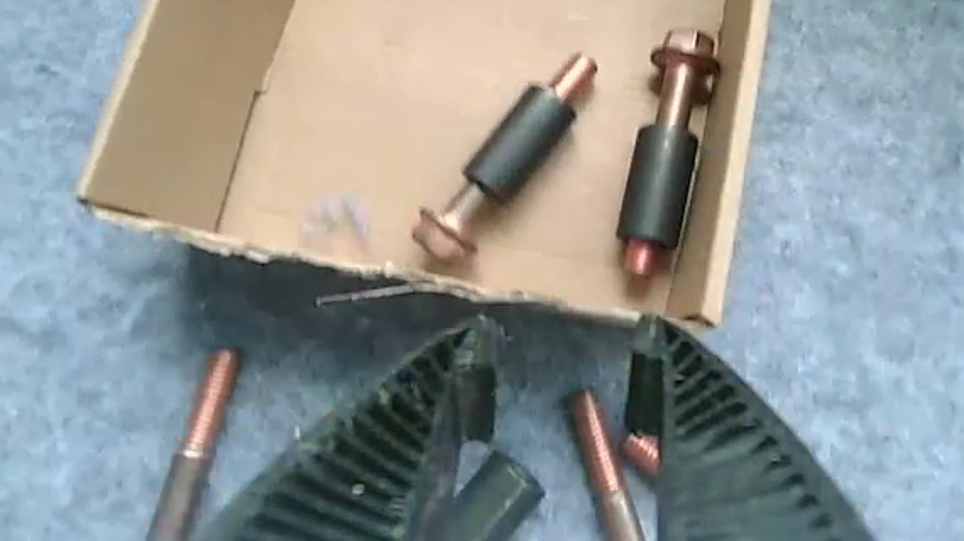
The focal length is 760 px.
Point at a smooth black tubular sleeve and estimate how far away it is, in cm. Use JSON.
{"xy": [531, 129], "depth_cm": 21.4}
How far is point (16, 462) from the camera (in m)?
0.213
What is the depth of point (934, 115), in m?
0.232
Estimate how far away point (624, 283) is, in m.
0.220
